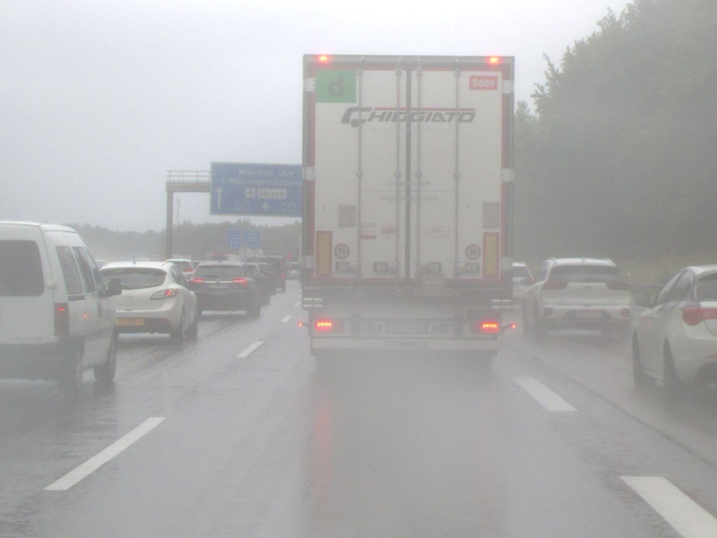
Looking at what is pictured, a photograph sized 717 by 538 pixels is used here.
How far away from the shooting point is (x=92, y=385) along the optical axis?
21.5m

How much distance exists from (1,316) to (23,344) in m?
0.38

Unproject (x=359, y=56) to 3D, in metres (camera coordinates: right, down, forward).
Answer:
(0.02, -2.56, 24.98)

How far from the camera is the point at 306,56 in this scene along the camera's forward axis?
24887mm

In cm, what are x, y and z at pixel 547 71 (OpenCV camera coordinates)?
(229, -239, 2492)

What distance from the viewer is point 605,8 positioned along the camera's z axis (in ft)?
81.0

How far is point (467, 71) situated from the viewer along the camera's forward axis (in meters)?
25.0

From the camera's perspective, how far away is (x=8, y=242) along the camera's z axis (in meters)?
21.4

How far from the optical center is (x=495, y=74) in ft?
82.0

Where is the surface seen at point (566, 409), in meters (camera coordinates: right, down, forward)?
(2.08, 1.40, 20.58)

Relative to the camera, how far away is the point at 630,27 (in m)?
24.7

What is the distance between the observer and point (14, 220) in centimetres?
2133

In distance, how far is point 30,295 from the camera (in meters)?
21.4
